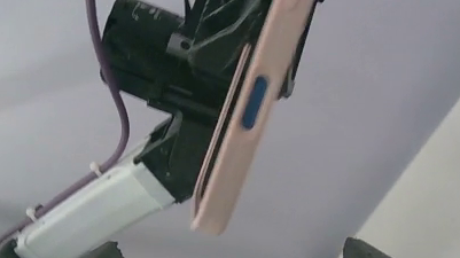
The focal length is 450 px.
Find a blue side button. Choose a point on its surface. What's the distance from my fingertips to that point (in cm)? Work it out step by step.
Where the fingertips would meet: at (233, 249), depth ≈ 14.9 cm
Blue side button: at (257, 93), depth ≈ 15.1 cm
Forward = object depth − fingertip depth = 15.1 − 14.9 = 0.2 cm
Right of the fingertips ≈ 0.8 cm
Down from the fingertips ≈ -5.2 cm
Distance = √(forward² + right² + down²) = √(0.2² + 0.8² + (-5.2)²) = 5.3 cm
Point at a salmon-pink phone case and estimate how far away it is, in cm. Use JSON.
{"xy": [240, 127], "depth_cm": 15.2}
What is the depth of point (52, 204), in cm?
43.7
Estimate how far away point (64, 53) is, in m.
0.69
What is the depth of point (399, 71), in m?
0.72
